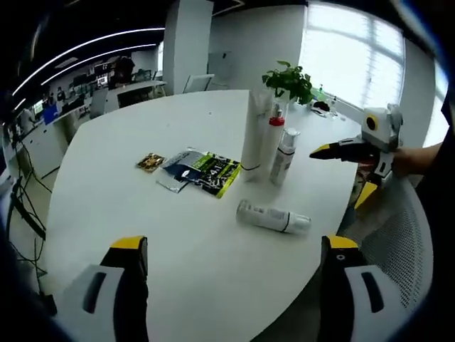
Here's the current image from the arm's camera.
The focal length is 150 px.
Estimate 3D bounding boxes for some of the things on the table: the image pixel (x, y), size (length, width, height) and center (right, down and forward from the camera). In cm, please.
- white cylindrical bottle: [280, 221], [12.5, 2.5, 3.0], [7.5, 8.2, 22.5] cm

